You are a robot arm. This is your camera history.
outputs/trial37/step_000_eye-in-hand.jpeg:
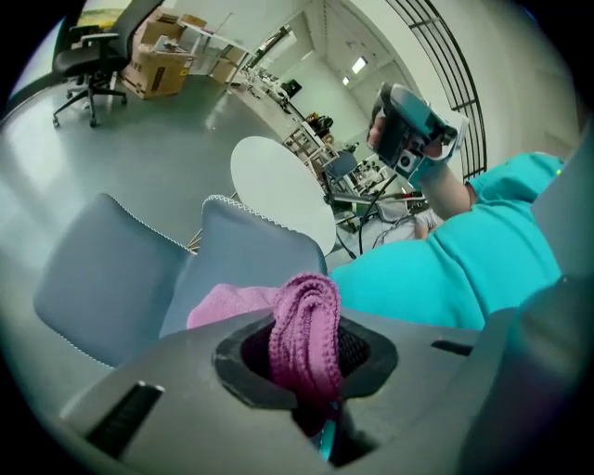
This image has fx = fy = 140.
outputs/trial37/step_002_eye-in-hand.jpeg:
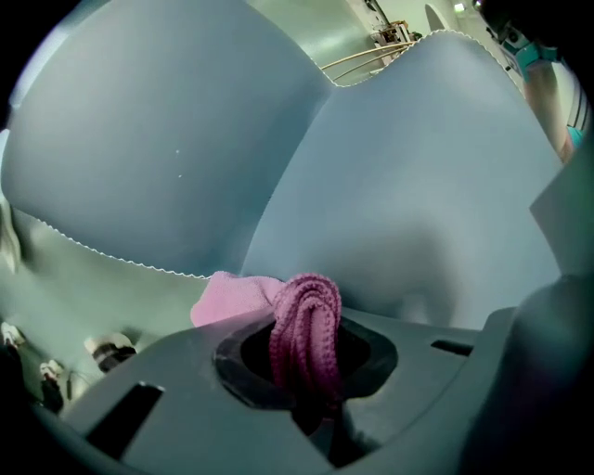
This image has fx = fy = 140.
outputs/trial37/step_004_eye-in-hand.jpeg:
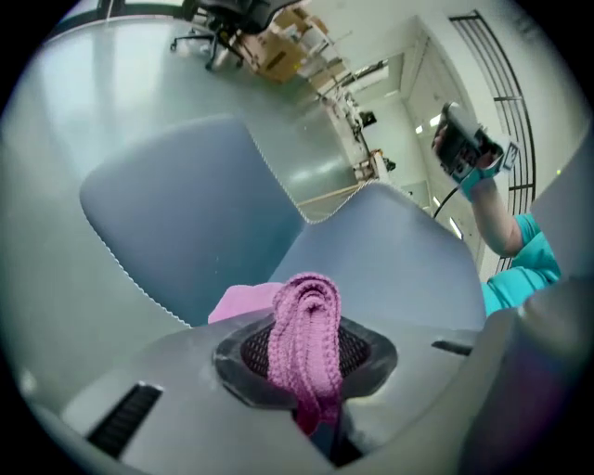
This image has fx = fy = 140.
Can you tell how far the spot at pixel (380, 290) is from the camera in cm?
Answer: Roughly 18.1 centimeters
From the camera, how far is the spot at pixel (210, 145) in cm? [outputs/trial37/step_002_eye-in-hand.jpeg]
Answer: Roughly 11.8 centimeters
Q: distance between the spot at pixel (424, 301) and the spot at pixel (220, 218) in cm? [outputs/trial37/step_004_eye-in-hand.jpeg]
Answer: Roughly 35.5 centimeters
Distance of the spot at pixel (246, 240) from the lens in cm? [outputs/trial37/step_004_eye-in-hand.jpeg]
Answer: Roughly 27.7 centimeters
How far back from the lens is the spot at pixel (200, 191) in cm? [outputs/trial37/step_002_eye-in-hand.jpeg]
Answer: Roughly 12.8 centimeters
